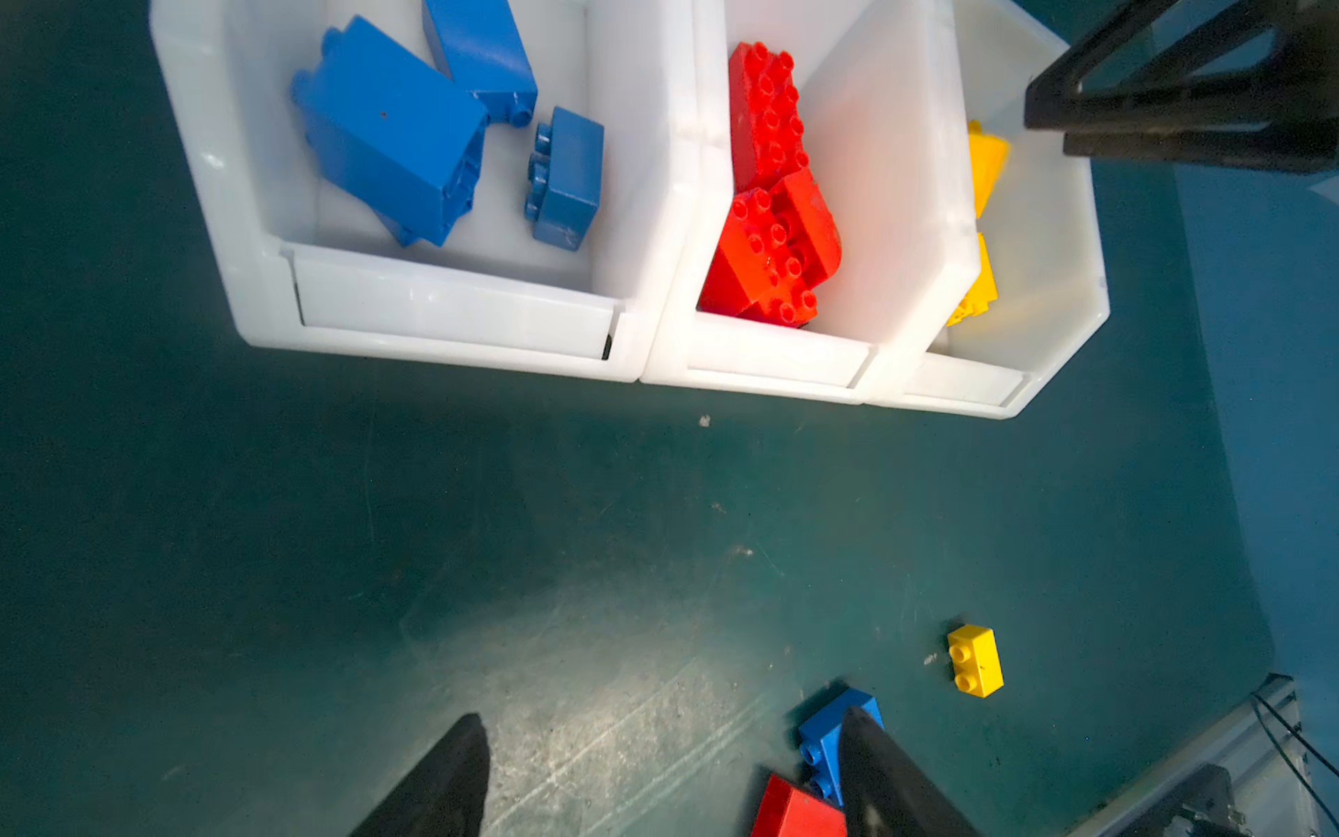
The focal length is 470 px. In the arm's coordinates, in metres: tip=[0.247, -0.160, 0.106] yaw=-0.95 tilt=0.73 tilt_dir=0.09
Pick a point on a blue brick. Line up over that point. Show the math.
Blue brick: pixel (392, 123)
Where the gripper would land: (552, 622)
Offset right in the picture ≈ -0.060 m
Offset up in the picture ≈ 0.139 m
Picture right, in the arm's axes = (cos(yaw), sin(yaw)) = (cos(-0.95), sin(-0.95)) = (0.582, -0.813)
Picture up, in the arm's axes = (-sin(yaw), cos(yaw)) = (0.813, 0.582)
Move = offset right × picture right + offset up × picture up = -0.060 × (0.582, -0.813) + 0.139 × (0.813, 0.582) = (0.078, 0.130) m
Goal = tip + move = (0.247, -0.160) + (0.078, 0.130) = (0.325, -0.030) m
Distance to move = √(0.078² + 0.130²) = 0.152 m
Already lined up (within 0.02 m)? 0.152 ≥ 0.02, so no
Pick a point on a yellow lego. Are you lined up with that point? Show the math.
Yellow lego: pixel (973, 652)
Where the gripper would land: (552, 622)
Offset right in the picture ≈ 0.235 m
Offset up in the picture ≈ -0.033 m
Picture right, in the arm's axes = (cos(yaw), sin(yaw)) = (cos(-0.95), sin(-0.95)) = (0.582, -0.813)
Picture up, in the arm's axes = (-sin(yaw), cos(yaw)) = (0.813, 0.582)
Move = offset right × picture right + offset up × picture up = 0.235 × (0.582, -0.813) + (-0.033) × (0.813, 0.582) = (0.110, -0.210) m
Goal = tip + move = (0.247, -0.160) + (0.110, -0.210) = (0.357, -0.370) m
Distance to move = √(0.110² + (-0.210)²) = 0.237 m
Lined up (within 0.02 m)? 0.237 ≥ 0.02, so no
